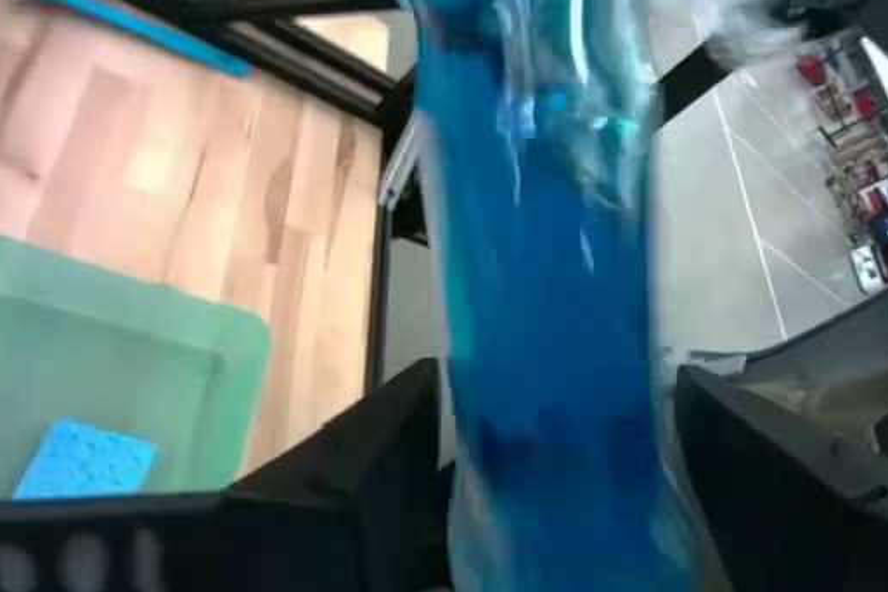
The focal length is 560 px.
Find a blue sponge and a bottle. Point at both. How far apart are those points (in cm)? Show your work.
Blue sponge: at (78, 463), depth ~ 35.9 cm
Bottle: at (546, 267), depth ~ 8.7 cm
Gap across the image ~ 31.0 cm
Depth gap = 35.9 - 8.7 = 27.2 cm
Straight-line distance = sqrt(gap across the image**2 + depth gap**2) = sqrt(31.0**2 + 27.2**2) = 41.2 cm
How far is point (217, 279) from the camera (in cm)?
47.9
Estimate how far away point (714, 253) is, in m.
3.31
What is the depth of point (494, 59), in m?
0.08
